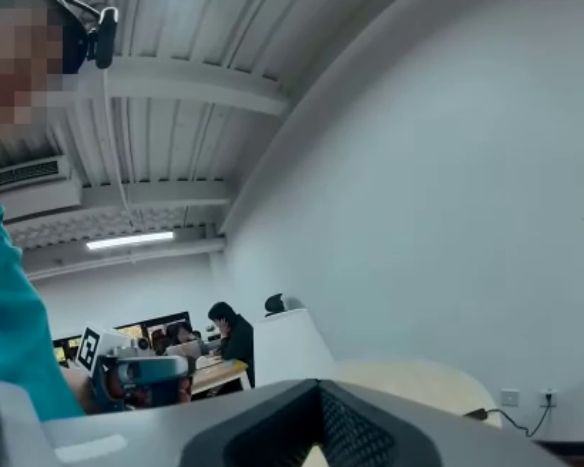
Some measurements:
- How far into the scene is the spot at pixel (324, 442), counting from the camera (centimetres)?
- I'd estimate 7.7 cm.
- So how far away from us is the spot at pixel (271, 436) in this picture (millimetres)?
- The depth is 59 mm.
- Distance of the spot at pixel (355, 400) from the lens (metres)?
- Close to 0.070 m.
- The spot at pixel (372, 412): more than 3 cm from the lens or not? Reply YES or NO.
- YES.
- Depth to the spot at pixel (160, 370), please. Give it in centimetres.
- Approximately 19.3 cm.
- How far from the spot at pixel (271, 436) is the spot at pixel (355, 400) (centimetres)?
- Close to 3.7 cm.
